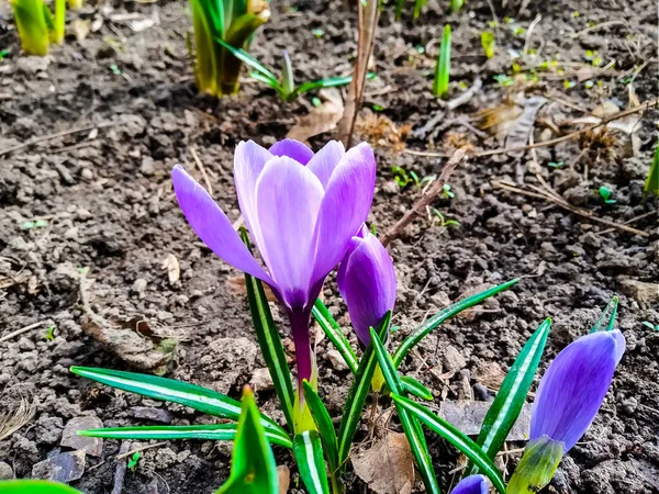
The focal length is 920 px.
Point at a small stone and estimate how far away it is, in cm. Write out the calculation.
Position in the image: (60, 468)
Opposite edges: (32, 473), (84, 462)
Size in pixels = √((84 − 32)² + (473 − 462)²) = 53 px
Real size ≈ 1.9 cm
Depth = focal length × real size / size in pixels = 920 × 1.9 / 53 = 33.0 cm
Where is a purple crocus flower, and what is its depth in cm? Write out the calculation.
Position in the image: (288, 219)
Opposite edges: (294, 142), (299, 379)
Size in pixels = √((299 − 294)² + (379 − 142)²) = 237 px
Real size ≈ 7.0 cm
Depth = focal length × real size / size in pixels = 920 × 7.0 / 237 = 27.2 cm
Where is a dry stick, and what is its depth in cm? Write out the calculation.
Position in the image: (568, 206)
Opposite edges: (493, 181), (648, 236)
Size in pixels = √((648 − 493)² + (236 − 181)²) = 164 px
Real size ≈ 8.1 cm
Depth = focal length × real size / size in pixels = 920 × 8.1 / 164 = 45.4 cm
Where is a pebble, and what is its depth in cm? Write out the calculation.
Position in the image: (82, 440)
Opposite edges: (66, 425), (102, 449)
Size in pixels = √((102 − 66)² + (449 − 425)²) = 43 px
Real size ≈ 1.6 cm
Depth = focal length × real size / size in pixels = 920 × 1.6 / 43 = 34.2 cm
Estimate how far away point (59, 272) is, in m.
0.401
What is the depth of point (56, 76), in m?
0.538
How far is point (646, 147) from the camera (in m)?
0.474
